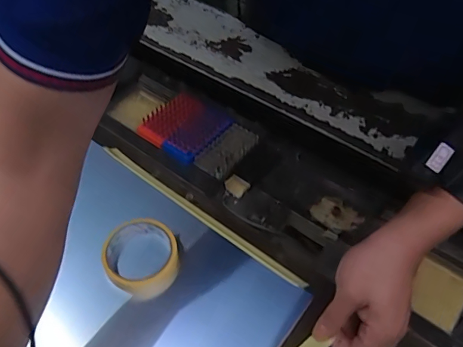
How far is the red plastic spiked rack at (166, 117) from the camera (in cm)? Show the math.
Endpoints: (144, 139), (194, 97)
True span ≈ 10.3 cm
Apparent span = √((194 - 144)² + (139 - 97)²) = 65 px
Focal length ≈ 420 px
Distance from the camera = focal length · true span / apparent span = 420 · 10.3 / 65 = 66.6 cm
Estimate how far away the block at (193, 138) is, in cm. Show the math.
Endpoints: (172, 156), (221, 110)
True span ≈ 10.5 cm
Apparent span = √((221 - 172)² + (156 - 110)²) = 67 px
Distance from the camera = focal length · true span / apparent span = 420 · 10.5 / 67 = 65.8 cm
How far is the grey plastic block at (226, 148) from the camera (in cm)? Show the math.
Endpoints: (245, 128), (206, 172)
True span ≈ 9.0 cm
Apparent span = √((245 - 206)² + (172 - 128)²) = 59 px
Distance from the camera = focal length · true span / apparent span = 420 · 9.0 / 59 = 64.1 cm
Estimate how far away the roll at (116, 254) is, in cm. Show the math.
Endpoints: (141, 217), (141, 300)
True span ≈ 10.2 cm
Apparent span = 300 - 217 = 83 px
Distance from the camera = focal length · true span / apparent span = 420 · 10.2 / 83 = 51.6 cm
